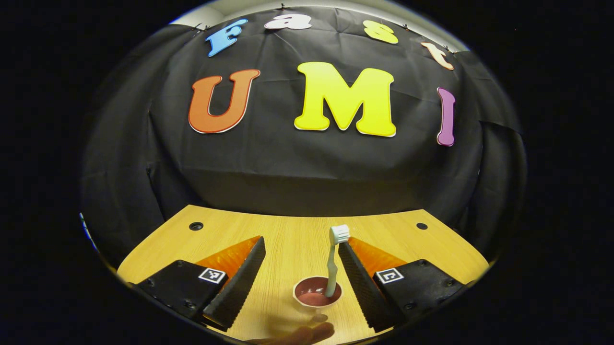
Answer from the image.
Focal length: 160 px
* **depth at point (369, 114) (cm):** 43
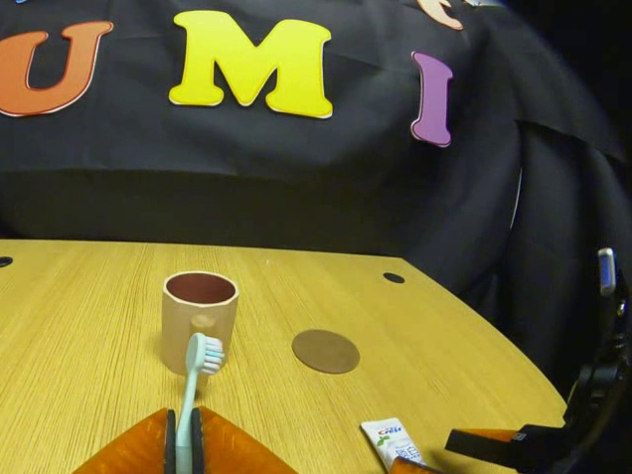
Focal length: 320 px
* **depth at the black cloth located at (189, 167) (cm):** 58
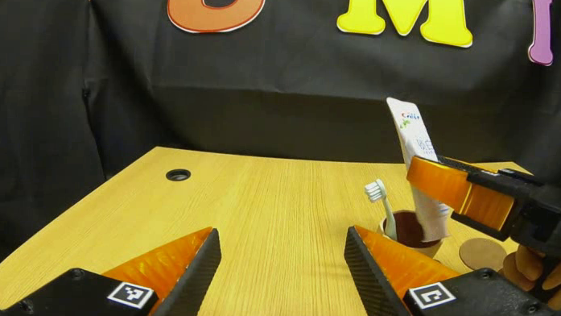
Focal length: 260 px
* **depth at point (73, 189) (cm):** 57
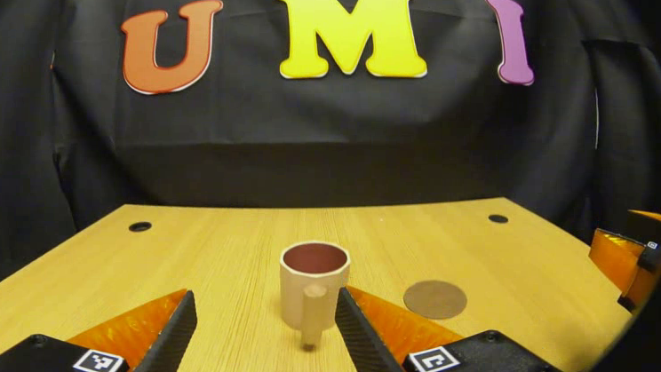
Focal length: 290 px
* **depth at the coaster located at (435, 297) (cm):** 34
